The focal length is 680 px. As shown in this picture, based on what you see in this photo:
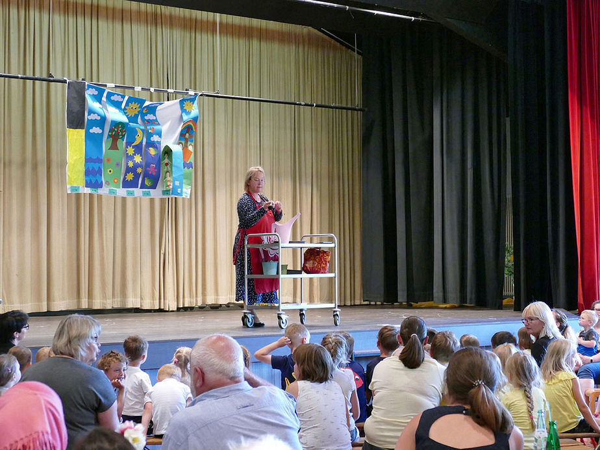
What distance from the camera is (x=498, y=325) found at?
19.8ft

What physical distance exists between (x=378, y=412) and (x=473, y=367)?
3.12 feet

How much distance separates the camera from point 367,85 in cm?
898

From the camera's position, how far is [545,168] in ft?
23.0

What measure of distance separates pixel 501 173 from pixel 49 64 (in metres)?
5.25

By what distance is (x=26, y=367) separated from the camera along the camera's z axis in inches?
129

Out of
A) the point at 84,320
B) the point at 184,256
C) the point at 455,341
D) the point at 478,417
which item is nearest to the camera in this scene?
the point at 478,417

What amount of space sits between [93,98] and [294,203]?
11.2 ft

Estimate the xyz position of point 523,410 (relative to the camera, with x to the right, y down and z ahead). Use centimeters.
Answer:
(89, 74, 271)

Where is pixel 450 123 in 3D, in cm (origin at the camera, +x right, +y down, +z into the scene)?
(182, -122, 815)

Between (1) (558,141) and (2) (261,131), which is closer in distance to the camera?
(1) (558,141)

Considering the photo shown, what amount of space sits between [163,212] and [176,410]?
5.13 m

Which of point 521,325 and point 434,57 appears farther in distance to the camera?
point 434,57

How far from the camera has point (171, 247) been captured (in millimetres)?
8156

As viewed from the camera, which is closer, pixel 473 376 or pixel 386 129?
pixel 473 376

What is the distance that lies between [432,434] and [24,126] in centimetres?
672

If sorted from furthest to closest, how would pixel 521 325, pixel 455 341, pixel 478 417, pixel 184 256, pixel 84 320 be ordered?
pixel 184 256 > pixel 521 325 > pixel 455 341 > pixel 84 320 > pixel 478 417

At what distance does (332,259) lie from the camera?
934cm

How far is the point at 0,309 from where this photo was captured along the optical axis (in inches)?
279

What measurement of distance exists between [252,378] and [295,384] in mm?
348

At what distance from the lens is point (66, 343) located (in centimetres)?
249

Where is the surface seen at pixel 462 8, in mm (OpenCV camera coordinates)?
(1733, -2303, 7219)

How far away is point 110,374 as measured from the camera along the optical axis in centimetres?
311
